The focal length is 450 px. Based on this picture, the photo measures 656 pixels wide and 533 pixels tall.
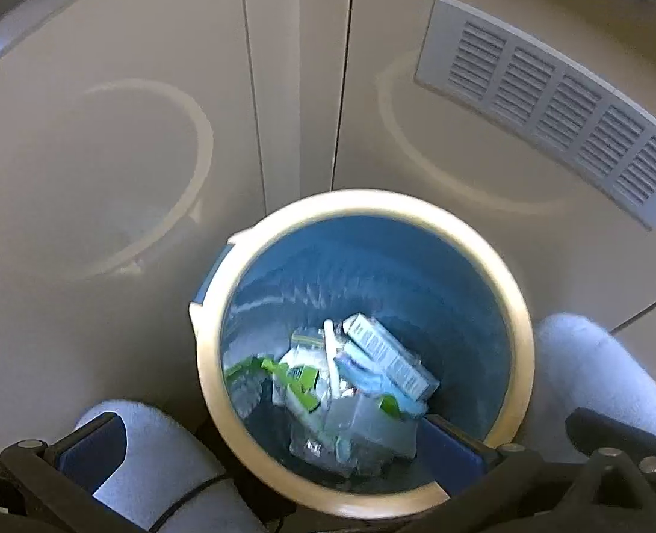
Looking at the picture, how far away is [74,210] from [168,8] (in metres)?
0.123

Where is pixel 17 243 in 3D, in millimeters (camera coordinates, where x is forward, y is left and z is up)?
(195, 159, 16)

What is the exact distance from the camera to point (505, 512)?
7.1 cm

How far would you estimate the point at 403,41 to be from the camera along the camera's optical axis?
28.7 cm

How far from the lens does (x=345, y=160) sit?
1.297 feet

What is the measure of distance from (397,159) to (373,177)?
0.115 ft

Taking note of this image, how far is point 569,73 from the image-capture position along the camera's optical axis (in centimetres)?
23.1

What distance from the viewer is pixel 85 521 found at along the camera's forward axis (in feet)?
0.190

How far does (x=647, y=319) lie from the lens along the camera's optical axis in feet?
1.108

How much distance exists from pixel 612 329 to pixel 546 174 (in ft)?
0.636

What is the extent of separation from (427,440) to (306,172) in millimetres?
335

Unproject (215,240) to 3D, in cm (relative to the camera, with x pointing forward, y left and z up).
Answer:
(37.0, 9.2, 2.3)

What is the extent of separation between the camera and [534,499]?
0.081m

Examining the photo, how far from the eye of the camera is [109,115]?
0.211 m

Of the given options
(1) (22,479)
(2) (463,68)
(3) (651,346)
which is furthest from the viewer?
(3) (651,346)

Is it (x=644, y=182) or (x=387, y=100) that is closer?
(x=644, y=182)

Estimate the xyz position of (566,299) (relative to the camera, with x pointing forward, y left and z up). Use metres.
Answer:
(0.380, -0.222, -0.025)

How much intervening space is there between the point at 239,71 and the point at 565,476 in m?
0.292

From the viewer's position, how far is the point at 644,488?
2.74 inches

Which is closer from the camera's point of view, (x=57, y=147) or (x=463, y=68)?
(x=57, y=147)

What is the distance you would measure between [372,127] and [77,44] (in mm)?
238

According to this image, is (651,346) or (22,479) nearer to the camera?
(22,479)

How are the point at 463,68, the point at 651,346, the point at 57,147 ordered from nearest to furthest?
1. the point at 57,147
2. the point at 463,68
3. the point at 651,346
